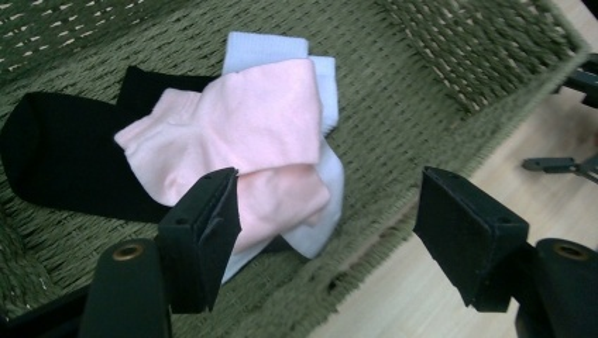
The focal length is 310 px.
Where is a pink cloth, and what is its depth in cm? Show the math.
Location: (243, 126)
Edges: (144, 185), (318, 140)
Size in pixels = √((318 - 144)² + (185 - 140)²) = 180 px
Physical size ≈ 11.8 cm
Depth = focal length × physical size / size in pixels = 310 × 11.8 / 180 = 20.3 cm
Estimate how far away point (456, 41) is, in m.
0.278
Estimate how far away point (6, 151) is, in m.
0.201
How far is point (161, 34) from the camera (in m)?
0.259
